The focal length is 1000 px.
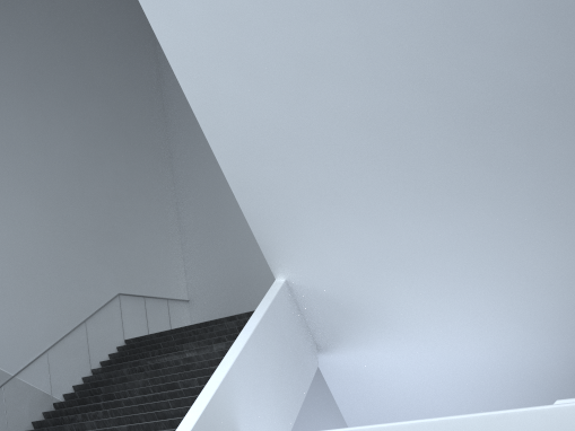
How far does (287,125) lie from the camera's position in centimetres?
1425

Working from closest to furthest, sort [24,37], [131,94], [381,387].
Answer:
[381,387]
[24,37]
[131,94]

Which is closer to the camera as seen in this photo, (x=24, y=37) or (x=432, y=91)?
(x=432, y=91)

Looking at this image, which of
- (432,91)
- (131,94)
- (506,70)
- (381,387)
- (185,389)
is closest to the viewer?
(506,70)

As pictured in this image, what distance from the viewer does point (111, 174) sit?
24.2 m

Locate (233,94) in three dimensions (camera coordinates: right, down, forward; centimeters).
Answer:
(-77, -170, 1426)

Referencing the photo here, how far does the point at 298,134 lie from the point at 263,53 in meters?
1.46

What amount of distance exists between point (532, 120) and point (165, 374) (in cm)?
981

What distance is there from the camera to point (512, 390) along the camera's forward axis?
17.0 metres

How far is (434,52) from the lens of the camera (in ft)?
39.1

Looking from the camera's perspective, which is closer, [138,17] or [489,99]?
[489,99]

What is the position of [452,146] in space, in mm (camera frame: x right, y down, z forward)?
(2096, -875, 13006)

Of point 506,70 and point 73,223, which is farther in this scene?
point 73,223

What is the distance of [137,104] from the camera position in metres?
26.1

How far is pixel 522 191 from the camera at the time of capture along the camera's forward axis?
42.9ft

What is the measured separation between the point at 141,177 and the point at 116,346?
15.9 feet

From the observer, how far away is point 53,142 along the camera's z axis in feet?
73.0

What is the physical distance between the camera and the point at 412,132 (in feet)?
43.2

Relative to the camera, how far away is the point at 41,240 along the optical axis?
21028 millimetres

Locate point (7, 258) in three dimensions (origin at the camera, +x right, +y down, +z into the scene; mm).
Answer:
(-5621, 866, 19857)

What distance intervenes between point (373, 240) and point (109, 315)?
30.6 ft

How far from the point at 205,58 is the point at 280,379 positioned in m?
5.41

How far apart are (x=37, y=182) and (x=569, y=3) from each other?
13.7 metres
